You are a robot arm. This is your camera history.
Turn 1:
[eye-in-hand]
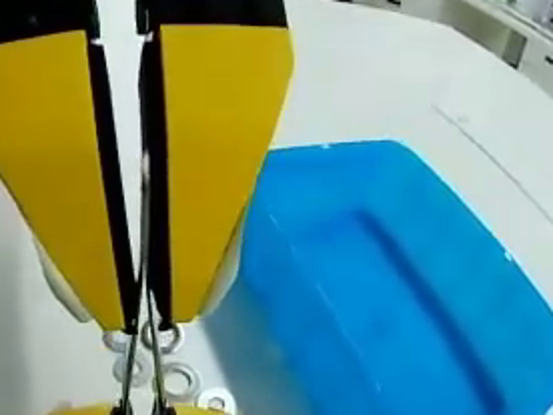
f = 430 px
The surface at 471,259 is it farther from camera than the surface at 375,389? yes
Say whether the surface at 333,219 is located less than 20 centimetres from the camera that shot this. no
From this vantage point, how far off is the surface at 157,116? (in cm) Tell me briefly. 5.9 centimetres or so.
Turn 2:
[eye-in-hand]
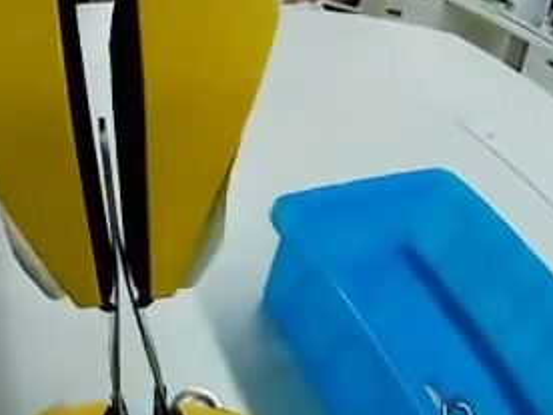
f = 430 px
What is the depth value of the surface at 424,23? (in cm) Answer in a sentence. The depth is 290.6 centimetres.
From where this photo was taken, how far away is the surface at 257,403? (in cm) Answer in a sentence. That's 15.0 centimetres.
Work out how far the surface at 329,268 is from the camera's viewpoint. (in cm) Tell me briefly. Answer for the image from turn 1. About 22.8 centimetres.
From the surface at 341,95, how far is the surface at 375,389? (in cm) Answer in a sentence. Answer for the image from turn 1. My estimate is 34.1 centimetres.
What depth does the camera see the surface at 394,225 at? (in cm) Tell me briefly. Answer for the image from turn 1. 25.6 centimetres, roughly.
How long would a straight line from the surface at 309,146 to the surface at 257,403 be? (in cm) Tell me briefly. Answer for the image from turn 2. Close to 20.5 centimetres.
